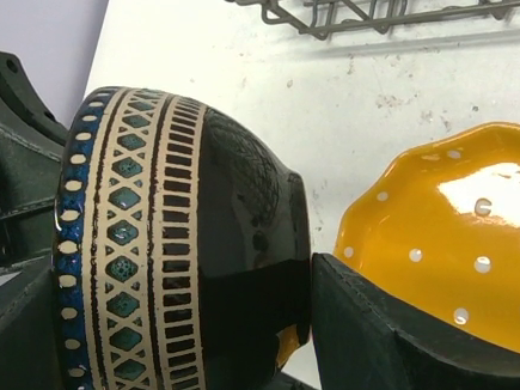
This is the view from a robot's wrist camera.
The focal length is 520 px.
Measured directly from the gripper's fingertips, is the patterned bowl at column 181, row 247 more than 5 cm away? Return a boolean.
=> False
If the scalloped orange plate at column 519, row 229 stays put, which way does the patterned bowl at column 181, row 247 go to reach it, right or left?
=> right
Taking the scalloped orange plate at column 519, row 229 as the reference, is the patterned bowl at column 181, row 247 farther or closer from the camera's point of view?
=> closer
